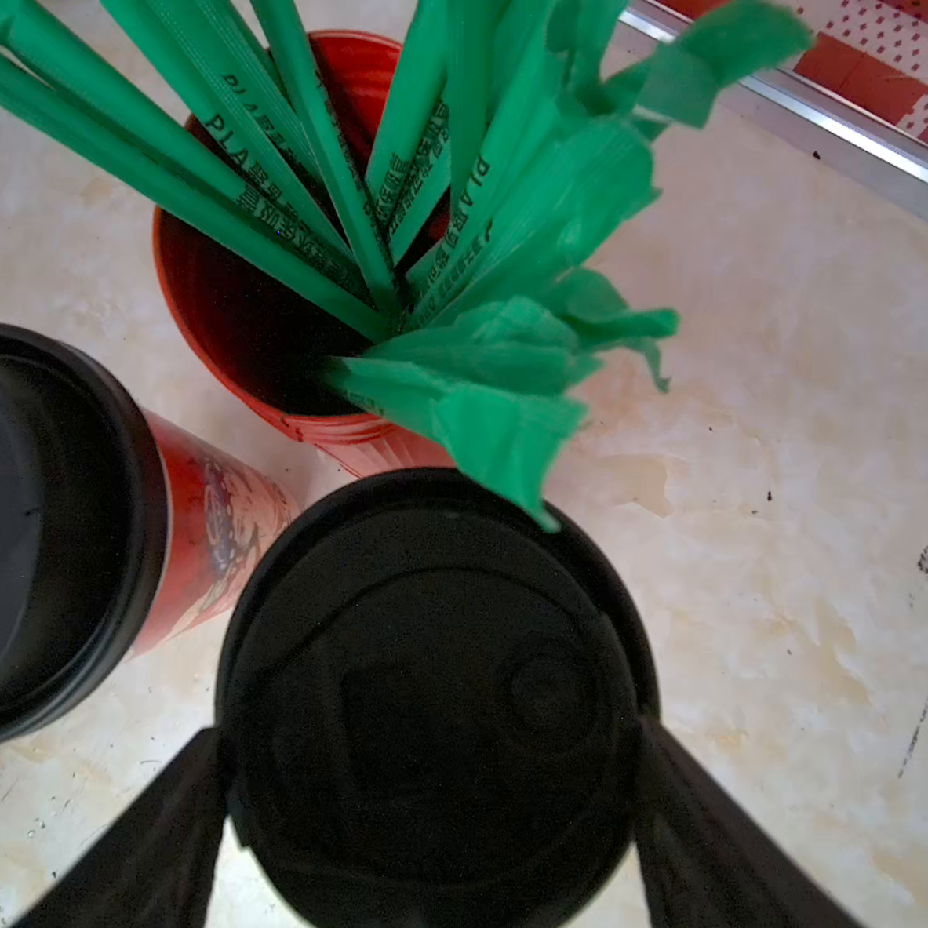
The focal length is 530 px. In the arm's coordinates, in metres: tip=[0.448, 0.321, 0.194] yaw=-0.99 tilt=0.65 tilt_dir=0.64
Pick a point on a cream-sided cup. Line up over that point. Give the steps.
Cream-sided cup: at (433, 692)
Going straight down, the gripper lands at: (420, 764)
Error right in the image ~ 0.002 m
Error up in the image ~ 0.013 m
Image right, in the arm's axes = (cos(yaw), sin(yaw)) = (cos(-0.99), sin(-0.99)) = (0.549, -0.836)
Image up, in the arm's axes = (-sin(yaw), cos(yaw)) = (0.836, 0.549)
Move = error right * image right + error up * image up = 0.002 * (0.549, -0.836) + 0.013 * (0.836, 0.549) = (0.012, 0.005) m
New position = tip + move = (0.448, 0.321) + (0.012, 0.005) = (0.460, 0.326) m
Distance to move = sqrt(0.012**2 + 0.005**2) = 0.013 m
Lined up already (within 0.02 m)? 0.013 < 0.02, so yes
